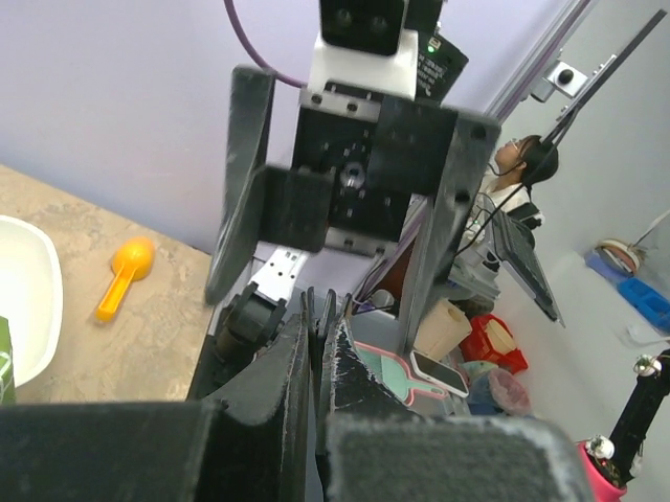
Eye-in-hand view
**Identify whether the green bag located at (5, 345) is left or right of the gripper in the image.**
Left.

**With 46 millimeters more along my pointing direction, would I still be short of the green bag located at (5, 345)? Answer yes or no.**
Yes.

